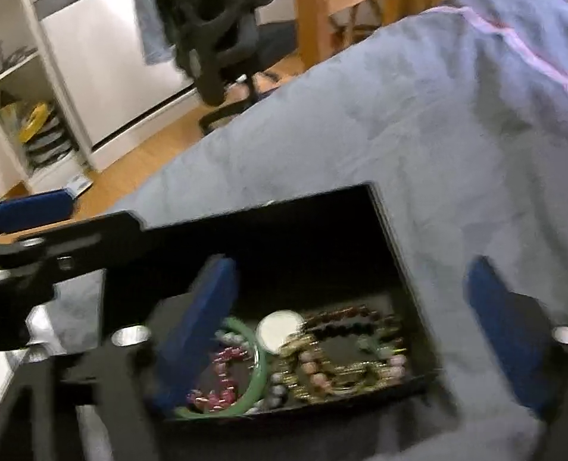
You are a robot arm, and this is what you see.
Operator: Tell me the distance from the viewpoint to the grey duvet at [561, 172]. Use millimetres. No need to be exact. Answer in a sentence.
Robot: The range from the camera to the grey duvet at [561, 172] is 228 mm.
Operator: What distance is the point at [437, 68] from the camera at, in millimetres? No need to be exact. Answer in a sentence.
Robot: The distance between the lens and the point at [437, 68] is 306 mm.
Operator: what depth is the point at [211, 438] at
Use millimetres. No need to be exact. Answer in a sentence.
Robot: The distance between the lens and the point at [211, 438] is 197 mm.
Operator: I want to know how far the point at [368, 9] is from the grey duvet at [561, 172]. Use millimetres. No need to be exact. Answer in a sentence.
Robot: The Euclidean distance from the point at [368, 9] to the grey duvet at [561, 172] measures 2004 mm.
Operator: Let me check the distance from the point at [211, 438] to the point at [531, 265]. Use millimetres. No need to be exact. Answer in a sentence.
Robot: The distance from the point at [211, 438] to the point at [531, 265] is 231 mm.
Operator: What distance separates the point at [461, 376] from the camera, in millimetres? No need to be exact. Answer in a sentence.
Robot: The z-distance from the camera to the point at [461, 376] is 186 mm.
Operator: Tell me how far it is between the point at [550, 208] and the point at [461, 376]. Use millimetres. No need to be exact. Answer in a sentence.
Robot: The real-world distance between the point at [550, 208] and the point at [461, 376] is approximately 135 mm.
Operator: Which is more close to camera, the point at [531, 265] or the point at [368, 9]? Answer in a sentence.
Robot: Between the point at [368, 9] and the point at [531, 265], the nearer to the camera turns out to be the point at [531, 265].
